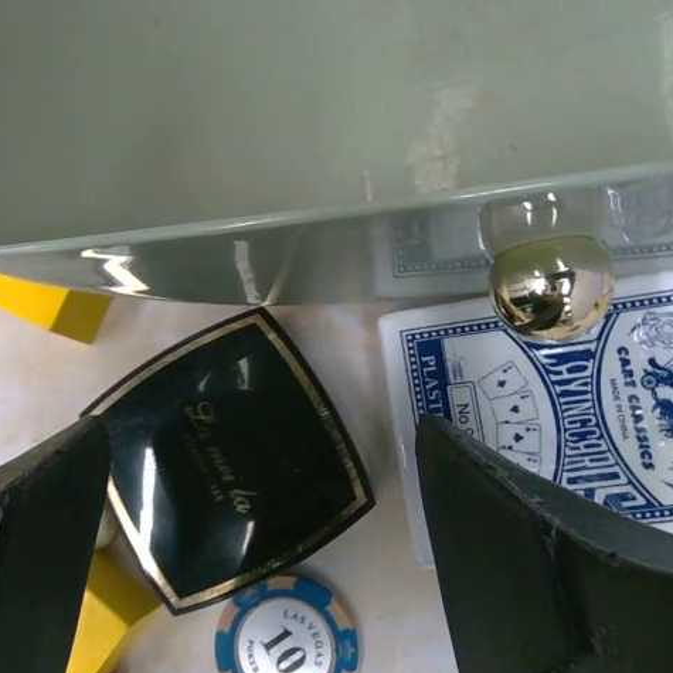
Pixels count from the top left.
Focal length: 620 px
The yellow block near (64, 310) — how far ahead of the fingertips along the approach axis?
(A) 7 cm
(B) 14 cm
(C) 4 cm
C
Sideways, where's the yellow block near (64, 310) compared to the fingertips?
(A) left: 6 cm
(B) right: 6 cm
A
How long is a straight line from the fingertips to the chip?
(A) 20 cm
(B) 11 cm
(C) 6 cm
C
